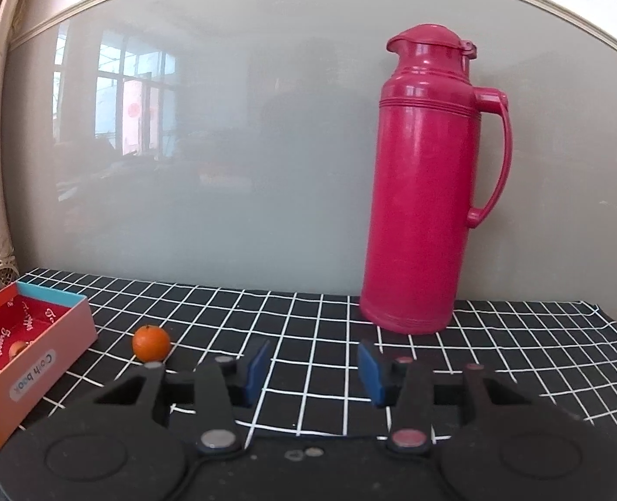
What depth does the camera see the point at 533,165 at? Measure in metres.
I'd estimate 0.420 m.
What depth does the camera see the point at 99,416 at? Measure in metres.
I'd estimate 0.053 m.
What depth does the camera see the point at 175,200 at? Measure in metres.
I'd estimate 0.492 m.
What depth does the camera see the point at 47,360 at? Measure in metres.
I'd estimate 0.236 m.
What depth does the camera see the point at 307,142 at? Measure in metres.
I'd estimate 0.449 m.
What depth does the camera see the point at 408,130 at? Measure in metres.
I'd estimate 0.336 m.
